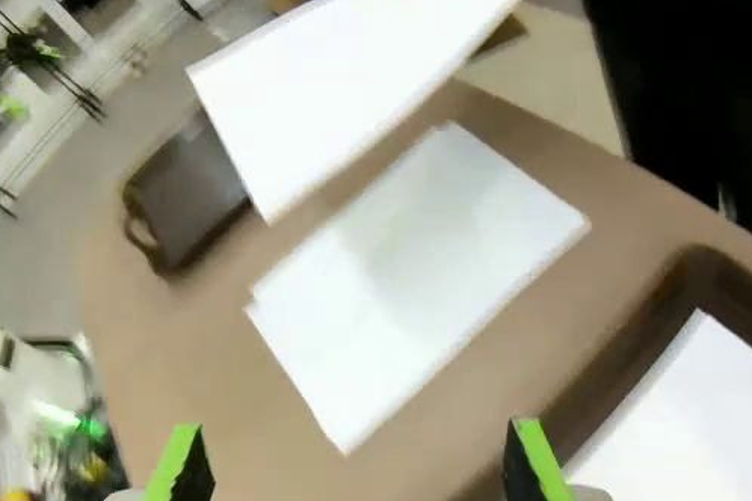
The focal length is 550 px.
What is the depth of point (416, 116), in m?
0.626
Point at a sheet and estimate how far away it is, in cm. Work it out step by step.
Pixel: (396, 282)
Edges: (293, 379), (516, 169)
Size in pixels = sqrt((516 - 293)^2 + (379 - 169)^2) = 306 px
Physical size: about 29.9 cm
Depth = focal length * physical size / size in pixels = 550 * 29.9 / 306 = 53.7 cm
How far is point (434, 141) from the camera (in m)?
0.589
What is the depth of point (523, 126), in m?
0.540
